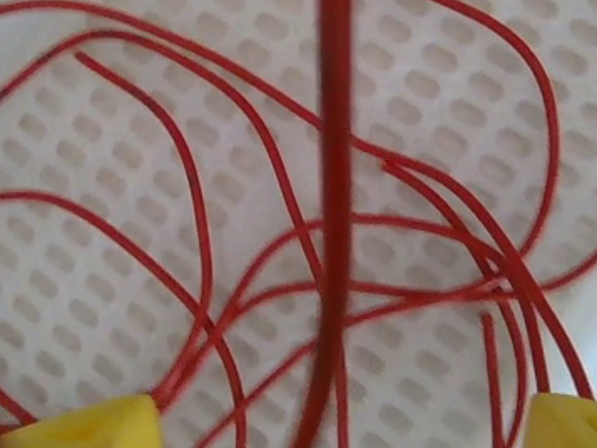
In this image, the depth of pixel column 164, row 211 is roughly 200 mm.
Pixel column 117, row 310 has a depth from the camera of 202 mm.
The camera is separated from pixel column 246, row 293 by 196 mm.
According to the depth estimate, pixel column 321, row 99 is 192 mm from the camera.
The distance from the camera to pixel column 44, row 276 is 206 mm.
